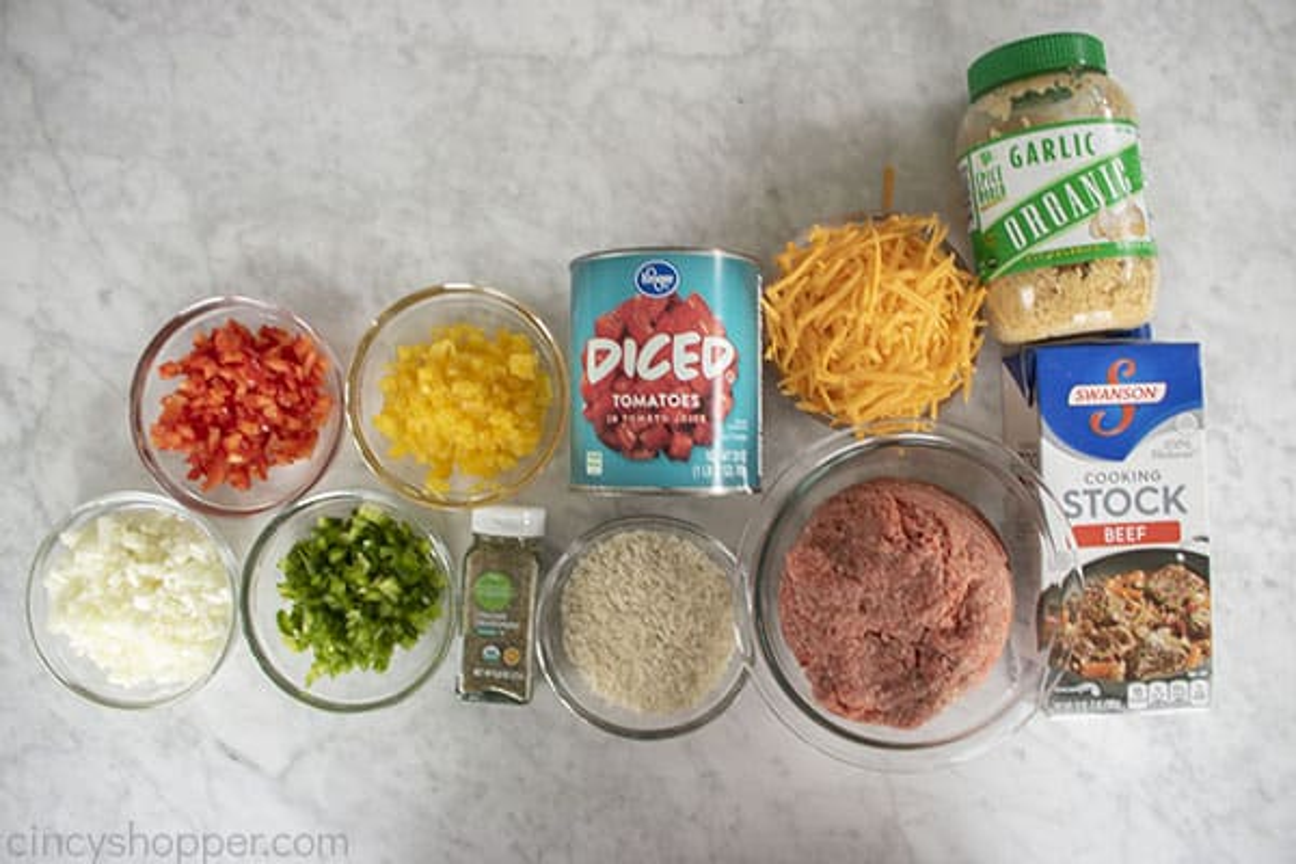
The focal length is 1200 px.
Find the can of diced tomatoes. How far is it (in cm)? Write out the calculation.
Position in the image: (666, 372)
Endpoints: (664, 249), (668, 491)
Size in pixels = sqrt((668 - 664)^2 + (491 - 249)^2) = 242 px
Actual size: about 12.1 cm
Distance from the camera = focal length * actual size / size in pixels = 1200 * 12.1 / 242 = 60.0 cm
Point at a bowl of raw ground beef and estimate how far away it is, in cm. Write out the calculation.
Position in the image: (903, 595)
Endpoints: (878, 767), (929, 422)
Size in pixels = sqrt((929 - 878)^2 + (767 - 422)^2) = 349 px
Actual size: about 17.9 cm
Distance from the camera = focal length * actual size / size in pixels = 1200 * 17.9 / 349 = 61.5 cm
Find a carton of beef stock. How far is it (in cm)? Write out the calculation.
Position in the image: (1119, 517)
Endpoints: (1098, 344), (1145, 707)
Size in pixels = sqrt((1145 - 1098)^2 + (707 - 344)^2) = 366 px
Actual size: about 19.4 cm
Distance from the camera = focal length * actual size / size in pixels = 1200 * 19.4 / 366 = 63.6 cm
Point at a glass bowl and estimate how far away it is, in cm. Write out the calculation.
Position in the image: (1016, 532)
Endpoints: (903, 770), (925, 424)
Size in pixels = sqrt((925 - 903)^2 + (770 - 424)^2) = 347 px
Actual size: about 18.1 cm
Distance from the camera = focal length * actual size / size in pixels = 1200 * 18.1 / 347 = 62.6 cm
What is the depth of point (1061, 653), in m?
0.622
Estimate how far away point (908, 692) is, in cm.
59.0
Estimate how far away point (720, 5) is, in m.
0.703
